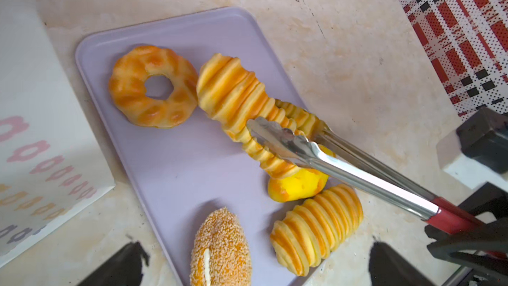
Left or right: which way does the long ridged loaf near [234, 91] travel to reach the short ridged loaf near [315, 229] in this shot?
right

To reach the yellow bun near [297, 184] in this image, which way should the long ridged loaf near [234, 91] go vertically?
down

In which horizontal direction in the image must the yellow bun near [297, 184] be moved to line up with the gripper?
left

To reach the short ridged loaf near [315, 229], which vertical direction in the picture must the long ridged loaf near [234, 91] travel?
down

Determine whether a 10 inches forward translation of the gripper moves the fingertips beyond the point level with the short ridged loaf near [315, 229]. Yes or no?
yes

